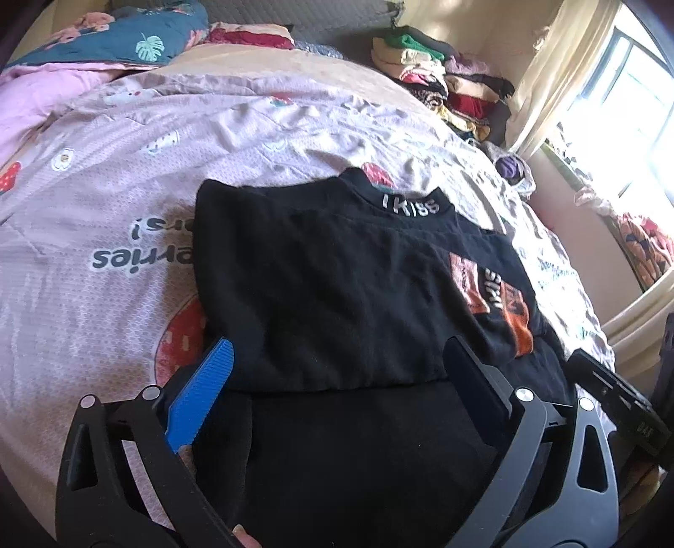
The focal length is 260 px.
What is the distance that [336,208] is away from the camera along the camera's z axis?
0.772ft

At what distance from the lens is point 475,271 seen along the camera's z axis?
24.8 centimetres

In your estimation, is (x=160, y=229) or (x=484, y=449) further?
(x=160, y=229)

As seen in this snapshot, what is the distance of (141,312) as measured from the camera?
13.1 centimetres

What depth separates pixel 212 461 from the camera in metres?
0.09

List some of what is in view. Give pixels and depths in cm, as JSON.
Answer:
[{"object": "pink strawberry-print quilt", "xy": [127, 219], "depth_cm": 16.0}, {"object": "black sweatshirt", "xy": [337, 287], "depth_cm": 16.8}]

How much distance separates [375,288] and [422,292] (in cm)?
4.5

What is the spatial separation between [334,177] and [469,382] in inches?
8.85

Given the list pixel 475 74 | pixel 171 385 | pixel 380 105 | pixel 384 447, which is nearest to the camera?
pixel 171 385

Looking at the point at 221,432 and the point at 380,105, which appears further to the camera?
the point at 380,105

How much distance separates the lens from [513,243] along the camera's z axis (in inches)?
14.41

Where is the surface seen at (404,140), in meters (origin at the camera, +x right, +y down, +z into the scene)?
(0.139, -0.265, 0.477)

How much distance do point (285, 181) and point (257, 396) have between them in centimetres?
20.5

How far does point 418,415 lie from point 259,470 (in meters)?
0.10

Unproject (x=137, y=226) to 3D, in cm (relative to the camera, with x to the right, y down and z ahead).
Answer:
(-15.9, -3.3, 16.1)

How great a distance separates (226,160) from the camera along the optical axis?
24.0 cm

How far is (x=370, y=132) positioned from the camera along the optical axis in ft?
1.42

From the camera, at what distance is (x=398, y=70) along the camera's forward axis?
117.3 centimetres
